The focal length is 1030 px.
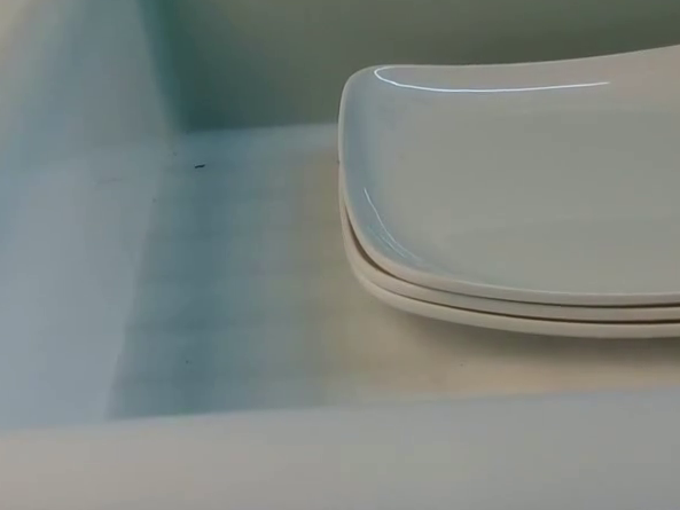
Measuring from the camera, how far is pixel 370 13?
0.59 m

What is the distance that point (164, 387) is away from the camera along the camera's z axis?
15.47 inches

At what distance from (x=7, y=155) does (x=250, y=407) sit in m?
0.12

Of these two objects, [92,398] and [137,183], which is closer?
[92,398]

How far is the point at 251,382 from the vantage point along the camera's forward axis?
0.39m

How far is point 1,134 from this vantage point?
32.2cm

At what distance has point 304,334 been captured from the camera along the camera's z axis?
1.380 ft

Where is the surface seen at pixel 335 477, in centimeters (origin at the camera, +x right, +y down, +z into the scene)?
(-0.1, 3.2, 14.5)

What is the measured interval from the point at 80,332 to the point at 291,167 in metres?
0.22

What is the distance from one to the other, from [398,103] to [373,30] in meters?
0.08

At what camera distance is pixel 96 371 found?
0.38 m

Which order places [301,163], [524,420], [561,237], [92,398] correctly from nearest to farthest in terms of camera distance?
[524,420]
[92,398]
[561,237]
[301,163]

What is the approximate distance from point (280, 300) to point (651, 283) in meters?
0.15

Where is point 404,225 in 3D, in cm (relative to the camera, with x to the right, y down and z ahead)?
(2.8, -1.3, 44.7)

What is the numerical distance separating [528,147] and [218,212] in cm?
15.6

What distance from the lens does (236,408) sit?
0.38m

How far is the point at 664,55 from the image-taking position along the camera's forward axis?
0.56m

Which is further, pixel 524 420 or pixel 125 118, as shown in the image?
pixel 125 118

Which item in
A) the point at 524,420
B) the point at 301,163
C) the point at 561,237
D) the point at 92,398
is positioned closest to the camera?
the point at 524,420

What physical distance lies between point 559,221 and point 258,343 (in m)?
0.14

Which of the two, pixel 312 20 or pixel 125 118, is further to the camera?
pixel 312 20

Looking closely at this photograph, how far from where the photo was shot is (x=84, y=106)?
42.3 cm

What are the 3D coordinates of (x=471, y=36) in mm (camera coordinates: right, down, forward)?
(75, -124, 601)
